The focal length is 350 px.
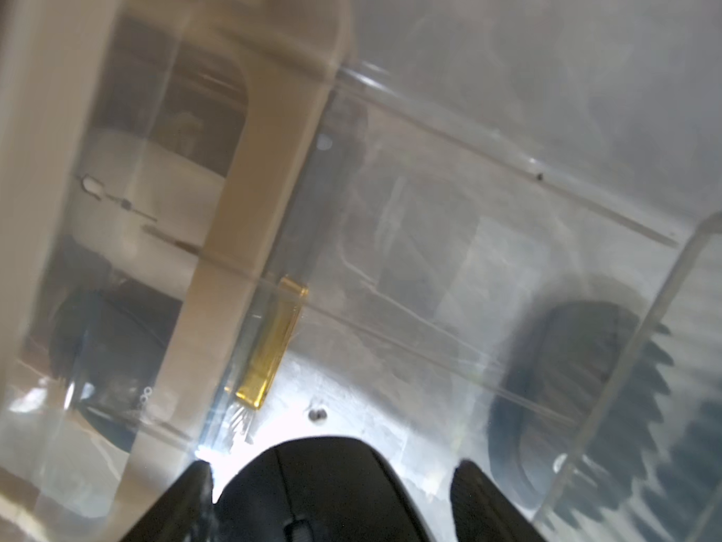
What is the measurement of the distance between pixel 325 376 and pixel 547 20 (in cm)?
19.5

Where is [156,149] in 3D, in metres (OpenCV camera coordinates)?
(-0.114, -0.063, 0.187)

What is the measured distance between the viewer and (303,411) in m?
0.193

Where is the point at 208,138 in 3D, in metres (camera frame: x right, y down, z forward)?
(-0.083, -0.067, 0.186)

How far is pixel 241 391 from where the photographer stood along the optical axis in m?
0.194

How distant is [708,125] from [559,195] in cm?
6.7

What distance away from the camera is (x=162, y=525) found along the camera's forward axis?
0.067 m

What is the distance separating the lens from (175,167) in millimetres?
188

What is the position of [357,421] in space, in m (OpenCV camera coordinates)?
(-0.002, 0.077, 0.192)

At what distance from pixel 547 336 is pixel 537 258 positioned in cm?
3.7

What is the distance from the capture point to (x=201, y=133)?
0.186m

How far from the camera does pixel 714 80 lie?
17.4 centimetres

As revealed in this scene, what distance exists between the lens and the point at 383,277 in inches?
7.34

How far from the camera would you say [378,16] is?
178 mm

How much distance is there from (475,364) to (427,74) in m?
0.137

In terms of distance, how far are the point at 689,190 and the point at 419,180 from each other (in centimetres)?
12.2

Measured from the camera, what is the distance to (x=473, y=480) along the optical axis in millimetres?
86

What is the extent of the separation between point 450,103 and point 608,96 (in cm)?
7.1
